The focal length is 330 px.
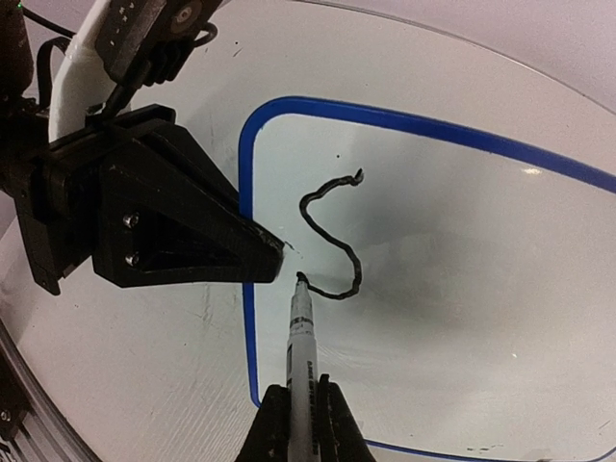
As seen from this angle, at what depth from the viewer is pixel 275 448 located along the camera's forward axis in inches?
2.43

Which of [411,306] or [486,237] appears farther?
[411,306]

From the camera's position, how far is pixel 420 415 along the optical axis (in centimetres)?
16.7

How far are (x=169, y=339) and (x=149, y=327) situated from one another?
0.98 inches

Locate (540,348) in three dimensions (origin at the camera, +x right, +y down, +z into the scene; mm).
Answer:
(110, 54, 119)

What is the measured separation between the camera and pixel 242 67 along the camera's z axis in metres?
0.428

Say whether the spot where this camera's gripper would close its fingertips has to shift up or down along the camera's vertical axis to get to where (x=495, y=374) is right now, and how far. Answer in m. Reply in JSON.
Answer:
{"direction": "down", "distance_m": 0.020}

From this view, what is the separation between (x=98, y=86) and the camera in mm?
109

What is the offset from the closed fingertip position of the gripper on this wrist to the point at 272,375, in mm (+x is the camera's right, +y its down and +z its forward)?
(-20, 37, 97)

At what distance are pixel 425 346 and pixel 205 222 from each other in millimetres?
111

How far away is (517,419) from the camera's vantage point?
0.478 ft

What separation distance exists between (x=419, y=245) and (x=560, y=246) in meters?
0.056

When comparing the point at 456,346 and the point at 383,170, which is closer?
the point at 383,170

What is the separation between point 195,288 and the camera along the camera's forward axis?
11.42 inches

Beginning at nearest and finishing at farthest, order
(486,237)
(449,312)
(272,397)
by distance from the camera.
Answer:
(272,397) → (486,237) → (449,312)

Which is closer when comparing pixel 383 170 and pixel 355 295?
pixel 383 170

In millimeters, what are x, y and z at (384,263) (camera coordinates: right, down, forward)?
(32, 12, 125)

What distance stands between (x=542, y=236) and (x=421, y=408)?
12.2 centimetres

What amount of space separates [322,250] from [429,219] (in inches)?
1.73

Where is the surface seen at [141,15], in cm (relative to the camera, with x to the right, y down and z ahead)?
(-5.3, -7.2, 8.5)

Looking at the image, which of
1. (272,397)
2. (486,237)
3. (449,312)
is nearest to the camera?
(272,397)

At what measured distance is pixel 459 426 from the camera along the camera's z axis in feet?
0.536

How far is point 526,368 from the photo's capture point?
0.127 m

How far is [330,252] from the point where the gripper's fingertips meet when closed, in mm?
58

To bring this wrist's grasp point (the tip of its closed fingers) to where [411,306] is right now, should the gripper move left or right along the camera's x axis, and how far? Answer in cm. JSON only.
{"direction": "right", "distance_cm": 4.4}

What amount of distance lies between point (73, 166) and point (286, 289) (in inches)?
4.04

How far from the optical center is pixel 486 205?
0.100 m
